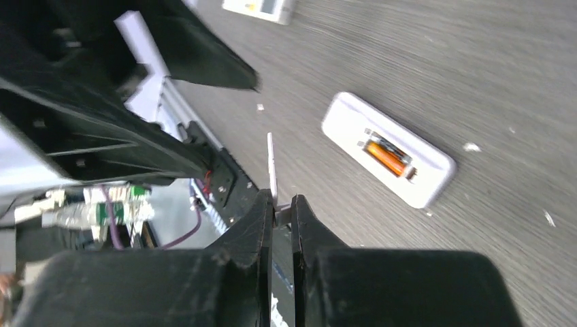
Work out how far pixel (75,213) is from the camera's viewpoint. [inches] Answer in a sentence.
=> The camera sees pixel (75,213) at a depth of 28.4 inches.
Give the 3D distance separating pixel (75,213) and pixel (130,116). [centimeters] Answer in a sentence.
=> A string stretched from pixel (75,213) to pixel (130,116) would measure 75.0 centimeters.
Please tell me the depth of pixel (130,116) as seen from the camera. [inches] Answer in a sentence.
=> From the viewpoint of this photo, pixel (130,116) is 5.5 inches away.
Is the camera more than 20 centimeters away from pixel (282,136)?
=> Yes.
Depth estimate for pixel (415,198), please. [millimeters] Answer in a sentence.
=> Pixel (415,198) sits 234 millimeters from the camera.
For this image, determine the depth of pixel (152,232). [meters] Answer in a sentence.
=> Seen from the camera, pixel (152,232) lies at a depth of 0.796 meters.
